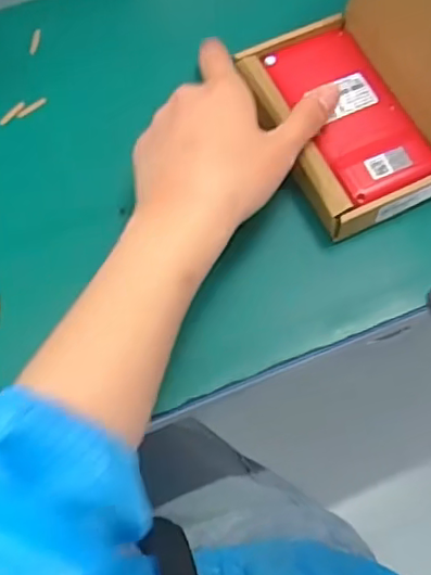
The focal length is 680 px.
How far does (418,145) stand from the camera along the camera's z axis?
1.276ft

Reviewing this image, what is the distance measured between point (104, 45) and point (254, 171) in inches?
6.91

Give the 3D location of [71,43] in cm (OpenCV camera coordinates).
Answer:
(-9.4, -15.9, 45.4)

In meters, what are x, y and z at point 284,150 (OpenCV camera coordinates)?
(0.037, -0.073, 0.362)

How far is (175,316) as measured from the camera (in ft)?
1.01

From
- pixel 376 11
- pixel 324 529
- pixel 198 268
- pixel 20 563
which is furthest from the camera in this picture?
pixel 324 529

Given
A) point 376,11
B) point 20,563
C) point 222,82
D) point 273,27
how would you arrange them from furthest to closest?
point 273,27
point 376,11
point 222,82
point 20,563

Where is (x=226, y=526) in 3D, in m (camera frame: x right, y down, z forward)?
(0.008, 0.178, 0.506)

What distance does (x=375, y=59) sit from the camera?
41.4 cm

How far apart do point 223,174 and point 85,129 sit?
136mm

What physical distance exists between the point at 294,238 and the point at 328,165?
4.7cm

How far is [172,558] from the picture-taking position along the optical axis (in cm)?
44.0

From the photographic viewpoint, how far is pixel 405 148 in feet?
1.27

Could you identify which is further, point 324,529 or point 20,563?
point 324,529

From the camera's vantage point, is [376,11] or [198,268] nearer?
[198,268]

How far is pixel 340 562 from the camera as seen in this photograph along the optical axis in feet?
1.49

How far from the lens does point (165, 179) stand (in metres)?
0.33

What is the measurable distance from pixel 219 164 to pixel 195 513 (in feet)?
0.97

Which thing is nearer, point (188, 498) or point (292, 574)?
point (292, 574)

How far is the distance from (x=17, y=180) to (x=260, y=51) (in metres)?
0.17

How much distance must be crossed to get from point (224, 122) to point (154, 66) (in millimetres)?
128

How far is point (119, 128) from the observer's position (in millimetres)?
434

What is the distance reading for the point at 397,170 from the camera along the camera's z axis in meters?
0.38
